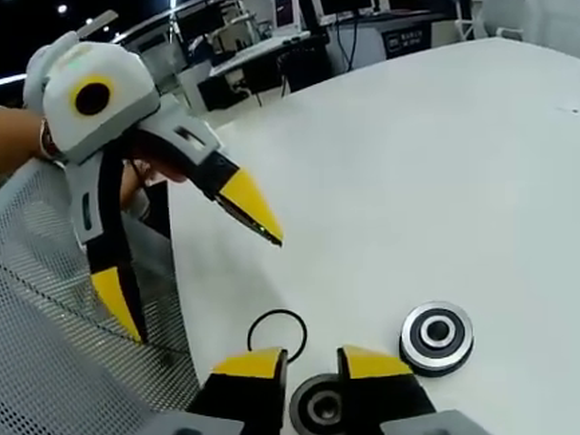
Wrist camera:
(1) Which is closer: the spot at pixel 295,379, the spot at pixel 269,127?
Solution: the spot at pixel 295,379
(2) From the viewpoint of this shot, is the spot at pixel 280,319 under 90 mm away? Write 1 for yes and 0 for no.
Solution: 0
(3) depth from camera for the spot at pixel 358,208
I need it in millimeters.
Solution: about 252 mm
(4) How far does the spot at pixel 456,252 lie from the point of view of this shot in millimeters?
Solution: about 183 mm
(5) I want to know how far the spot at pixel 158,122 is from the camera. I need it in millimeters.
Solution: about 171 mm
(6) Less than 200 mm between the lens and the spot at pixel 260,166? Write 1 for yes and 0 for no.
Solution: 0
(7) Next, the distance between the spot at pixel 358,208 and the spot at pixel 456,252. I need it in millimeters.
Solution: about 98 mm
